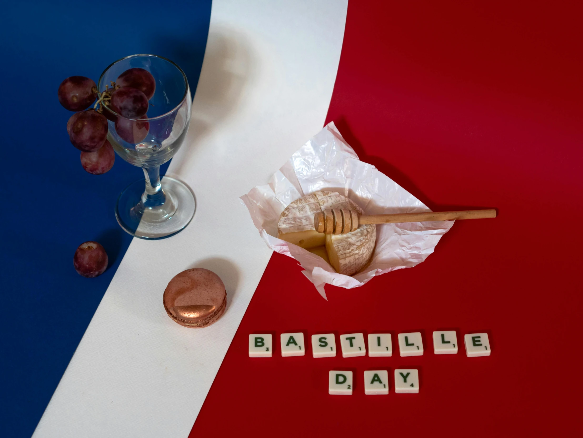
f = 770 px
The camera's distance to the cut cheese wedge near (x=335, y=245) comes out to fifty-eight centimetres.
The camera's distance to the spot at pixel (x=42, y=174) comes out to sixty-three centimetres.
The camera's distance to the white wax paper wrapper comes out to sixty-three centimetres.
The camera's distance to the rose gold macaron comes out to fifty-six centimetres.
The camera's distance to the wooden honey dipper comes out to fifty-eight centimetres.
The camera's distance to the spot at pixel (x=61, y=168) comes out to sixty-four centimetres.
